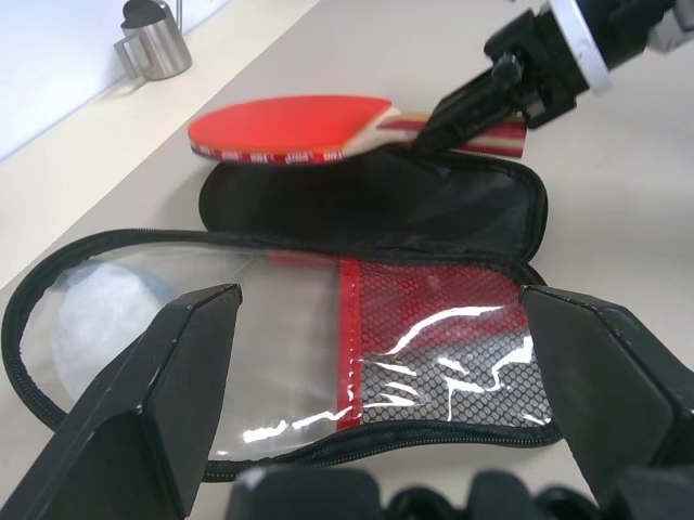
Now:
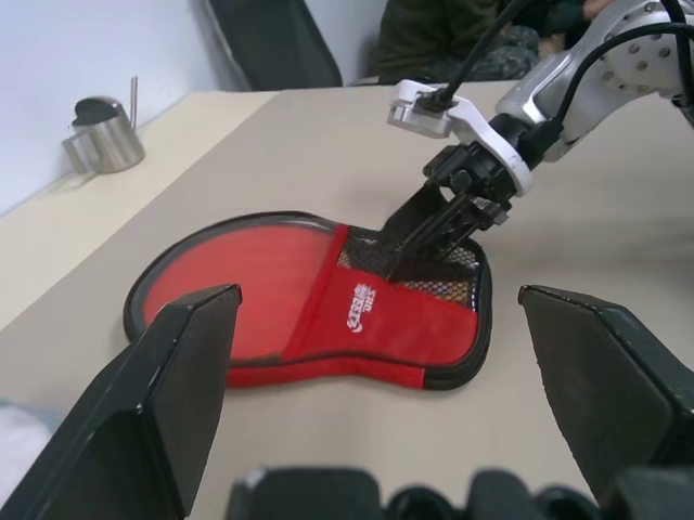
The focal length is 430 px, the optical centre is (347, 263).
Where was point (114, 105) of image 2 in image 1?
[162, 6]
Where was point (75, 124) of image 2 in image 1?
[124, 26]
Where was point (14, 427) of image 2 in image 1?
[111, 276]
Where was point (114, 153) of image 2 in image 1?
[163, 58]
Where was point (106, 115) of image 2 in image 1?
[155, 17]
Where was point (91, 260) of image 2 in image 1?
[151, 157]
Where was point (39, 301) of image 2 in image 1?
[107, 192]
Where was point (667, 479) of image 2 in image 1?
on the gripper
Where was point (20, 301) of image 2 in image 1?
[90, 192]
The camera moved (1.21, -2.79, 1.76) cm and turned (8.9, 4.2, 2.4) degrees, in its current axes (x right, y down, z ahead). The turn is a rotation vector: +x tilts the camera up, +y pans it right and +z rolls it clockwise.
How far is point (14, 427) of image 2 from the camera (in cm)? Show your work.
Match in image 1: (111, 276)
Lens distortion: small
Without the rotation = (111, 276) rotated by (-8.9, -4.2, -2.4) degrees = (65, 357)
Disparity in y = 357 − 427 = -70 px
Pixels from centre = 357 − 263 = 94 px
Depth = (focal length × move down − pixels from centre × move ahead) / disparity = (430 × (-2.79) − 94 × 1.76) / (-70) = (-1199.7 − 165.44) / (-70) = -1365.14 / (-70) = 19.5 cm
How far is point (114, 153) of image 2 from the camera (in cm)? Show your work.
Match in image 1: (163, 58)
Lens distortion: small
Without the rotation = (163, 58) rotated by (-8.9, -4.2, -2.4) degrees = (130, 138)
Disparity in x = 130 − 114 = 16 px
Pixels from centre = 130 − 347 = -217 px
Depth = (focal length × move right − pixels from centre × move ahead) / disparity = (430 × 1.21 − (-217) × 1.76) / 16 = (520.3 − (-381.92)) / 16 = 902.22 / 16 = 56.4 cm
